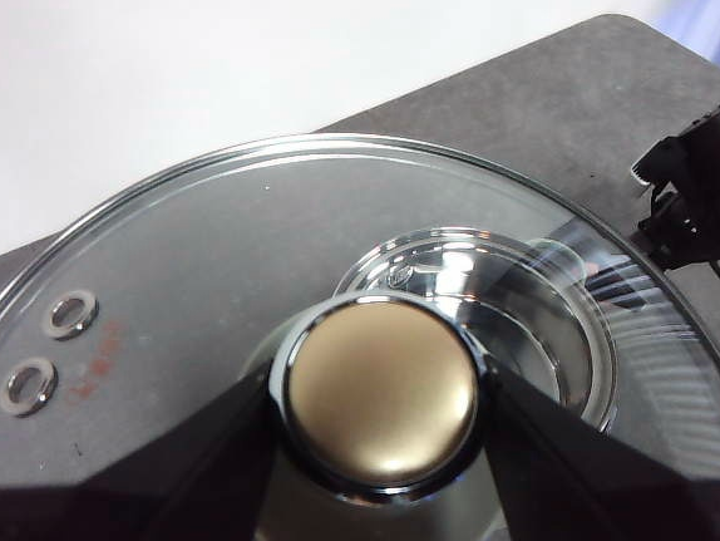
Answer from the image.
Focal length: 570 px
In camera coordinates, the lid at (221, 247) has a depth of 705mm.
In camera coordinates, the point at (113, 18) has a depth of 576mm.
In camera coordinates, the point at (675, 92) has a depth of 891mm.
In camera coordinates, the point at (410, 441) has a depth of 99mm.
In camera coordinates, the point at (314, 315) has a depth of 113mm.
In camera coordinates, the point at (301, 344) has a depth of 110mm.
